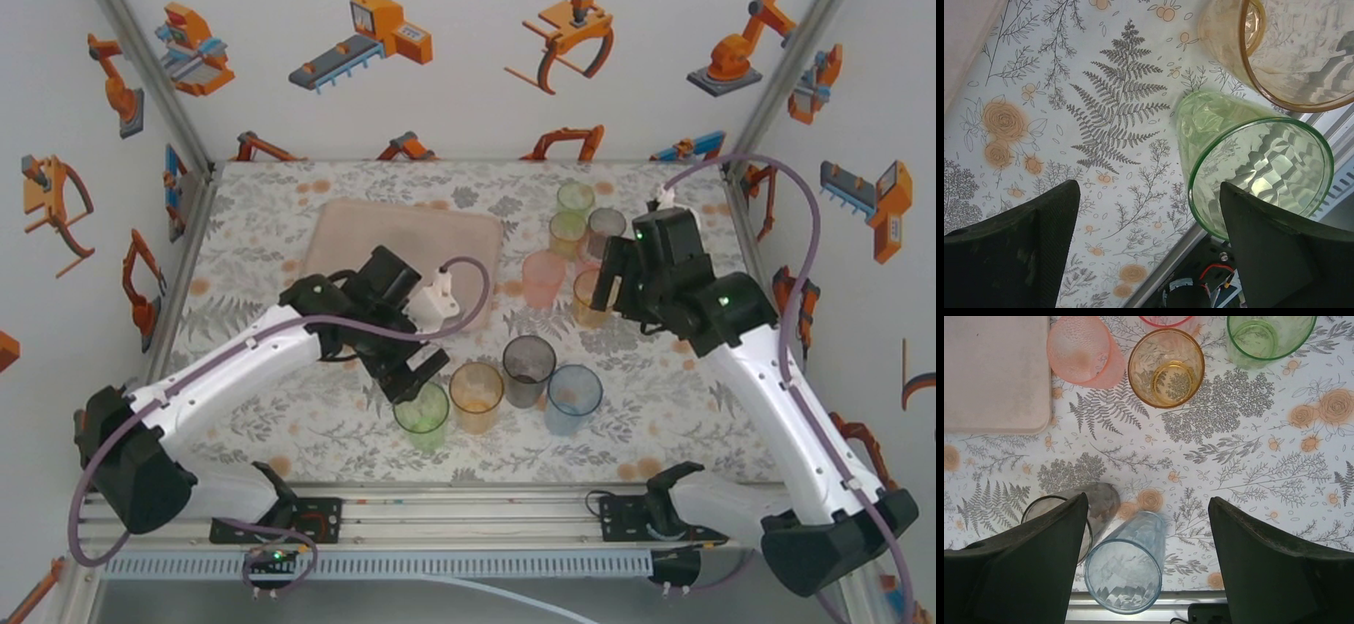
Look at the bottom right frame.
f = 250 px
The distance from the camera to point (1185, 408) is 35.9 cm.
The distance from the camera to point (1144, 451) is 37.7 cm.
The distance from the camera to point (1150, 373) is 35.0 cm.
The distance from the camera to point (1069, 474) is 40.4 cm.
